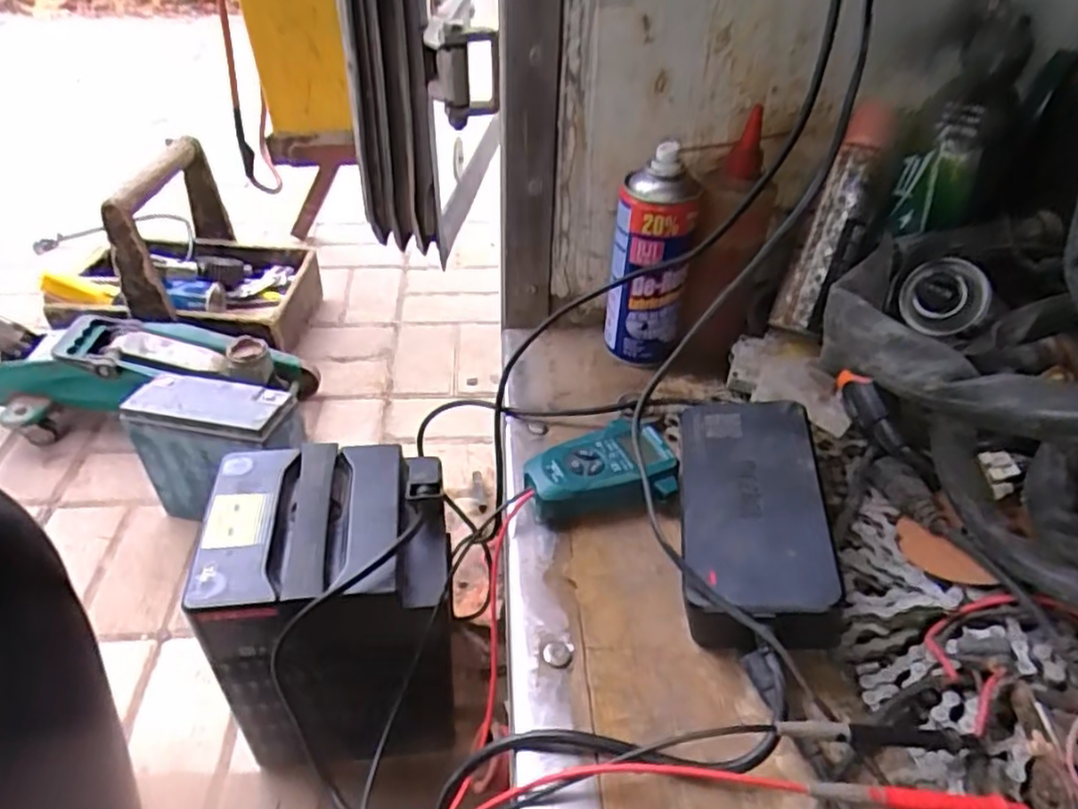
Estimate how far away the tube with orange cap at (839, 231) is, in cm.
54.6
